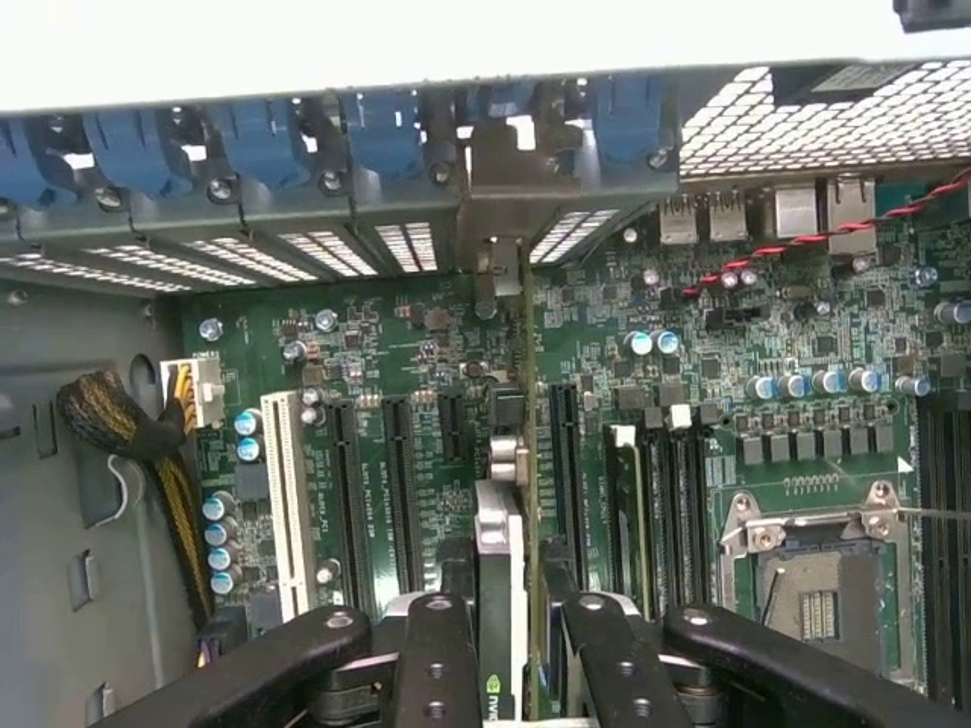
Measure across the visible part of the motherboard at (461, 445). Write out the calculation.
Actual size ~ 28.1 cm
Edge pixels: (196, 445), (933, 445)
Apparent size = 933 - 196 = 737 px
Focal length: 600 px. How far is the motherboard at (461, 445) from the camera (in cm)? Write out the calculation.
Distance = focal length * actual size / apparent size = 600 * 28.1 / 737 = 22.9 cm
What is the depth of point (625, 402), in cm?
22.2
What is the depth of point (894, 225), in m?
0.227
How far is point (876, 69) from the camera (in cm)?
8.2
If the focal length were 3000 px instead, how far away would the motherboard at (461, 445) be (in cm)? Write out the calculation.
Distance = focal length * actual size / apparent size = 3000 * 28.1 / 737 = 114.4 cm
